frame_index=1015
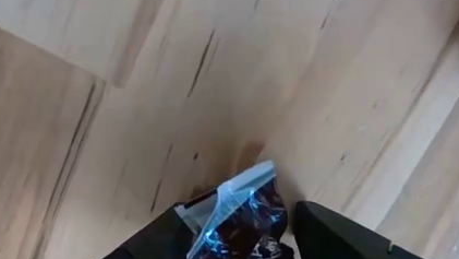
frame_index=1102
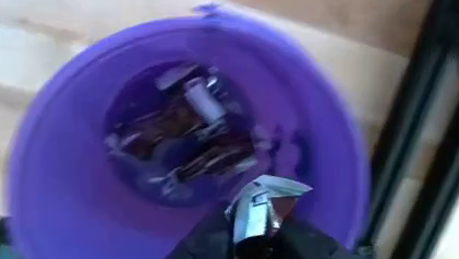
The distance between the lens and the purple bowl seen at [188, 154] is 228 millimeters.
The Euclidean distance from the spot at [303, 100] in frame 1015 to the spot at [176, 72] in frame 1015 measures 33 millimeters.
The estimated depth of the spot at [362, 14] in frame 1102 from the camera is 263 millimeters.
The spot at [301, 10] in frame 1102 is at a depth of 255 millimeters.
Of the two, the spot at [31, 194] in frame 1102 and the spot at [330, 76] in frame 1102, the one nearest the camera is the spot at [31, 194] in frame 1102.
